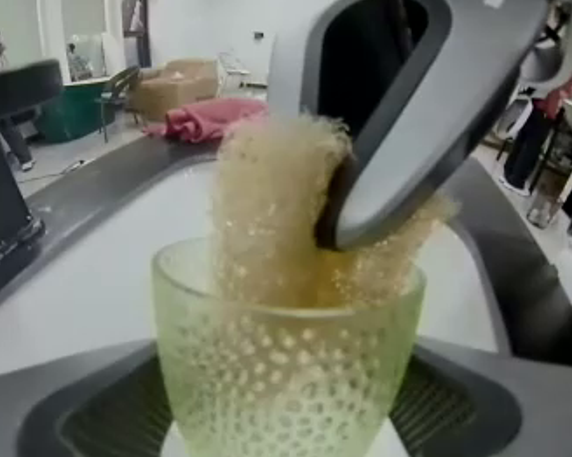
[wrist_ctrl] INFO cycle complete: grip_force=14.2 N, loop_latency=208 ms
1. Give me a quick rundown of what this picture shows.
A grey robot gripper is holding a fuzzy tan sponge-like thing at the mouth of a green textured glass, over a white surface with dark edges, with a pinkish-red cloth and a cluttered room behind.
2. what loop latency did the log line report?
The loop latency was 208 ms.
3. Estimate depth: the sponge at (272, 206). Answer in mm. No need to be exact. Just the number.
67
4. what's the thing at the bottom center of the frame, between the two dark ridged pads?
It's a translucent green cup with a dimpled pattern.
